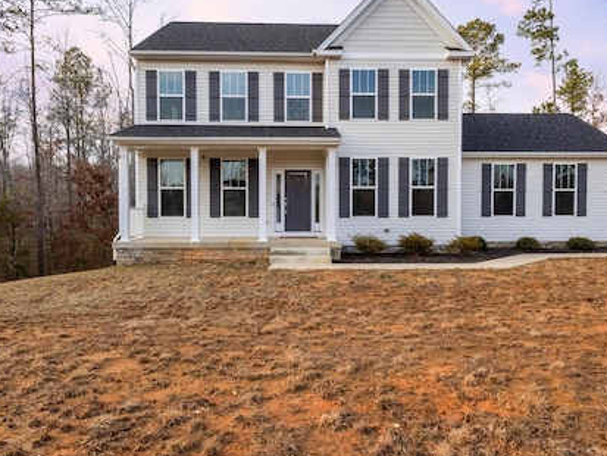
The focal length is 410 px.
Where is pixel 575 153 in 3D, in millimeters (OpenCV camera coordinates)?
(8675, -2381, 12917)

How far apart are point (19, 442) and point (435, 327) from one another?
458 centimetres

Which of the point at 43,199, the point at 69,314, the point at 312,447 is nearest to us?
the point at 312,447

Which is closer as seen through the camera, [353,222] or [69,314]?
[69,314]

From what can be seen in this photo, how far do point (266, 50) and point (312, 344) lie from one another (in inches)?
389

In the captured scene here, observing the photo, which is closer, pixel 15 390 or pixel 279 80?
pixel 15 390

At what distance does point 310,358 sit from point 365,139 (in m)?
8.89

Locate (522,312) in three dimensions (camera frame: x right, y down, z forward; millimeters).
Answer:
(3320, 1265, 6267)

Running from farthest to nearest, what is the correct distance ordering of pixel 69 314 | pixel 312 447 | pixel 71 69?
pixel 71 69 > pixel 69 314 > pixel 312 447

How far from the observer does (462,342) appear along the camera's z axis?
4.97m

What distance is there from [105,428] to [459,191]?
11469 millimetres

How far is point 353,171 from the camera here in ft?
40.3

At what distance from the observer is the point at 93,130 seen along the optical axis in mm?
21422

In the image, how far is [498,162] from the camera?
42.8 ft

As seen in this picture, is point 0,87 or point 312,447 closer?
point 312,447

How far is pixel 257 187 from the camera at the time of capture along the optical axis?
12.4 meters

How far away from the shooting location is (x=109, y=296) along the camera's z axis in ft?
25.7

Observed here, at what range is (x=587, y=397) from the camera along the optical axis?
3.44m

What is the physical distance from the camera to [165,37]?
12.7 metres

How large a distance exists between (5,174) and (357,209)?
16.4 m

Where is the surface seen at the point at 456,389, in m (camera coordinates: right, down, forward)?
(1.34, 1.40, 3.66)

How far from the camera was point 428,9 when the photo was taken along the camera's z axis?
11689 mm

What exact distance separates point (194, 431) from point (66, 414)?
3.64ft
